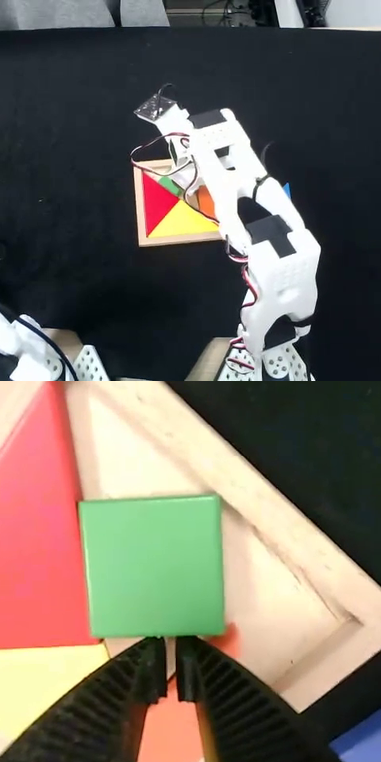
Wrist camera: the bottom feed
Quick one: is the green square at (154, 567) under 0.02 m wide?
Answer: No.
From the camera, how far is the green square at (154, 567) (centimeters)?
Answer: Approximately 11.3 cm.
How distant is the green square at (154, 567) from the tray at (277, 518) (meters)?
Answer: Approximately 0.034 m.
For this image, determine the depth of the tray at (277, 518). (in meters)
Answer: Approximately 0.112 m.
